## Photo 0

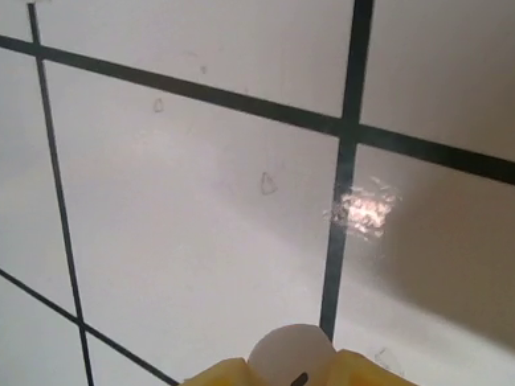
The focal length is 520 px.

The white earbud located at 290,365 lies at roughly 9cm from the camera.
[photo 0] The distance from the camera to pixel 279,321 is 13cm.
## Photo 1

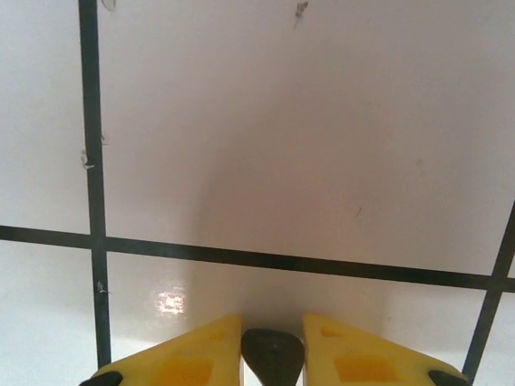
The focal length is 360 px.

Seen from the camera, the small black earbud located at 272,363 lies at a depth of 9cm.
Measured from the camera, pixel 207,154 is 8cm away.
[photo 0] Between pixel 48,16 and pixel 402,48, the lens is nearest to pixel 402,48.
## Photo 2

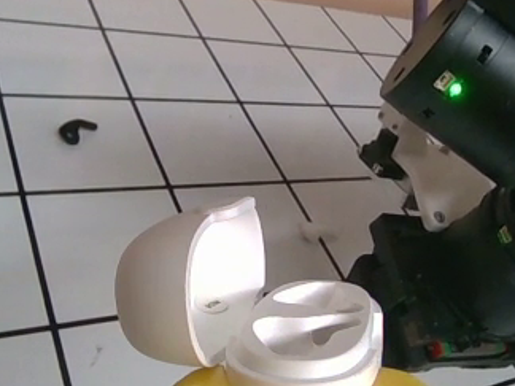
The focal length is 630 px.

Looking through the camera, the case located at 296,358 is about 8cm away.
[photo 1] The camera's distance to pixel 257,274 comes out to 9cm.
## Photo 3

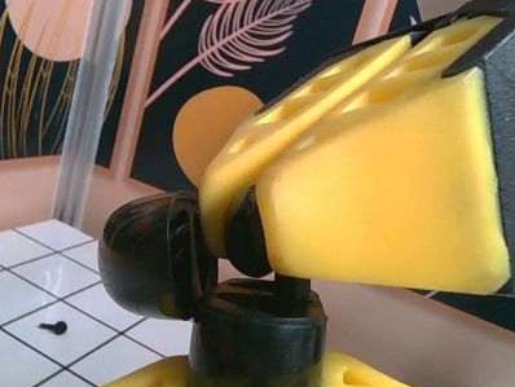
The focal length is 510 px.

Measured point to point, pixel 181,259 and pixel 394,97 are 4cm apart.
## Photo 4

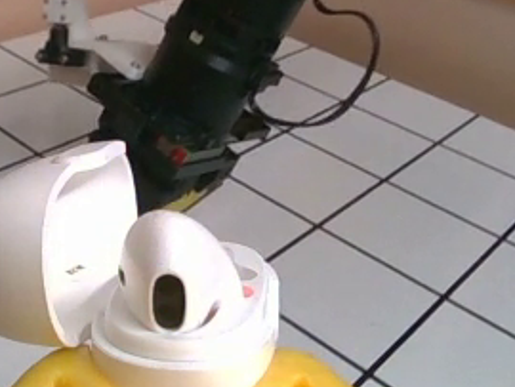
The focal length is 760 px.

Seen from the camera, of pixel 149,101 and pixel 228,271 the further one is pixel 149,101.
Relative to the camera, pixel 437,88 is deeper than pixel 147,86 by 48cm.
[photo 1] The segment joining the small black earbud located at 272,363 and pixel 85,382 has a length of 4cm.
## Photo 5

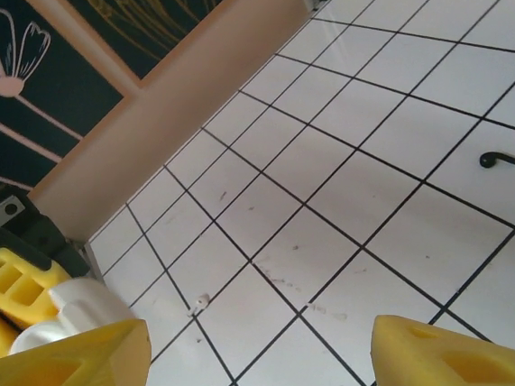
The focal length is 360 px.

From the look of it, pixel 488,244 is 33cm from the camera.
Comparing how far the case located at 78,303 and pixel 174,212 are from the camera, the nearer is the case located at 78,303.
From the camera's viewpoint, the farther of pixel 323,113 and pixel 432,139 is pixel 323,113.
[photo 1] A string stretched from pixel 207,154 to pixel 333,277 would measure 4cm.
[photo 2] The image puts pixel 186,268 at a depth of 8cm.
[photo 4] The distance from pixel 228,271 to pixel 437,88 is 81cm.
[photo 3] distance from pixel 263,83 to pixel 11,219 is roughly 47cm
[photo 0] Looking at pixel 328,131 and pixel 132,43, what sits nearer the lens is pixel 328,131.
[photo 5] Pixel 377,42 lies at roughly 56cm from the camera.
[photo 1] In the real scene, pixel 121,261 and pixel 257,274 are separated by 3cm, point to point.
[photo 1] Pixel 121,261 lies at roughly 9cm from the camera.
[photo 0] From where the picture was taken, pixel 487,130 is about 8cm away.
